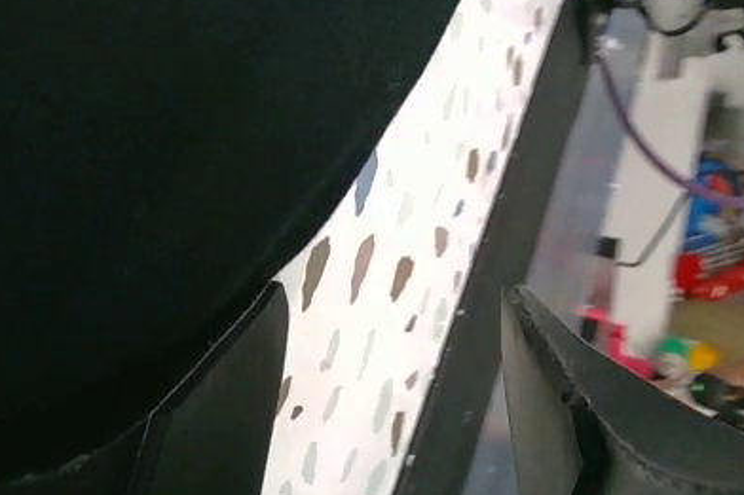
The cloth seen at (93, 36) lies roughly 7.5 cm from the fingertips.
